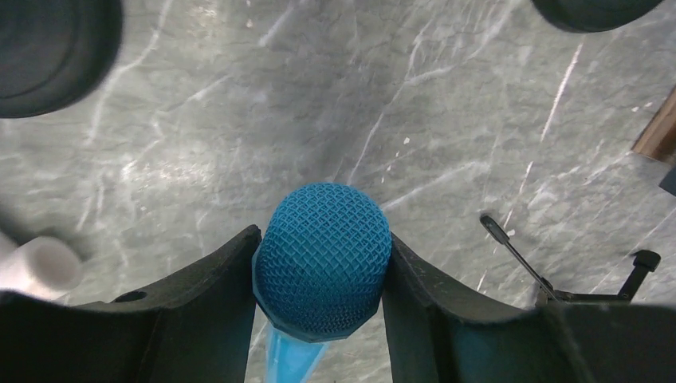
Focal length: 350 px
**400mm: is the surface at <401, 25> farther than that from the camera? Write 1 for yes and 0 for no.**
0

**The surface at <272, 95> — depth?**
The camera sees the surface at <272, 95> at a depth of 187mm.

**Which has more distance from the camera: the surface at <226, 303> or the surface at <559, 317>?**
Of the surface at <559, 317> and the surface at <226, 303>, the more remote from the camera is the surface at <226, 303>.

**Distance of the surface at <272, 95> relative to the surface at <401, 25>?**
The distance separating the surface at <401, 25> and the surface at <272, 95> is roughly 79mm.

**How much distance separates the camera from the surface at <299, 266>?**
The range from the camera to the surface at <299, 266> is 107mm.

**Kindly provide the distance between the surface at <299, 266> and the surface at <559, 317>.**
From the surface at <299, 266> to the surface at <559, 317> it is 78mm.

